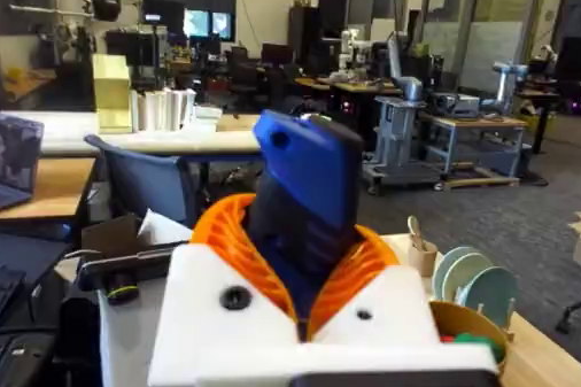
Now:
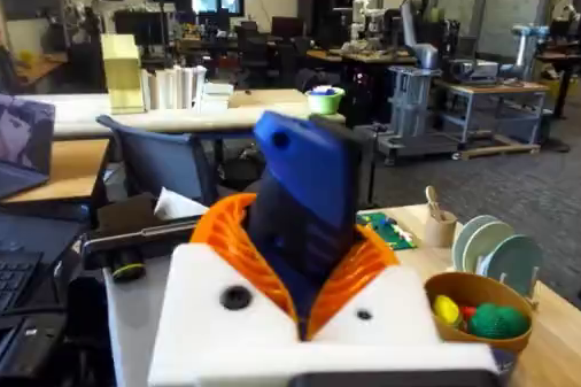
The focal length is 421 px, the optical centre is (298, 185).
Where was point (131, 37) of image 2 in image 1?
[122, 57]
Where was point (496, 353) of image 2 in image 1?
hidden
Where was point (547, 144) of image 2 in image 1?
[526, 177]
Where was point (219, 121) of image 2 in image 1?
[207, 144]
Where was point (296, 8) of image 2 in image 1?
[286, 36]
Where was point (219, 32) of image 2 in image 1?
[210, 56]
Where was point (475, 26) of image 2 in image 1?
[458, 62]
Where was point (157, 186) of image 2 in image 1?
[142, 207]
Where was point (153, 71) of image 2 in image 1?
[142, 92]
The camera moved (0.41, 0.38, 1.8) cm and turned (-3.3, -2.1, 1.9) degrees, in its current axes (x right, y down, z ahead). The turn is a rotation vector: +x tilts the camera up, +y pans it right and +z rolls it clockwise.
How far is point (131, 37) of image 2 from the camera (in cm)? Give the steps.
Match in image 1: (122, 57)
Lens distortion: small
With the camera's turn undone = (122, 57) rotated by (3.3, 2.1, -1.9) degrees = (132, 38)
Disparity in x = 132 - 131 = 1 px, too small to triangulate
Depth by eye ≈ 229.5 cm
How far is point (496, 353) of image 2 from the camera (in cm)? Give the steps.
Match in image 1: hidden, so can't triangulate
Depth by eye ≈ 49.1 cm
